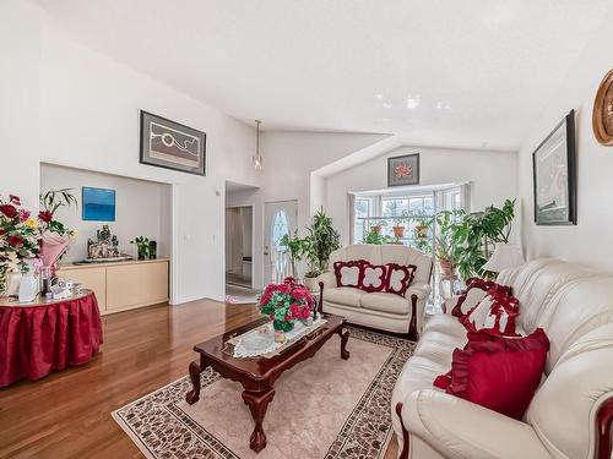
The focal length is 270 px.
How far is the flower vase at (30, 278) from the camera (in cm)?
222.7
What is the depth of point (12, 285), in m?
2.40
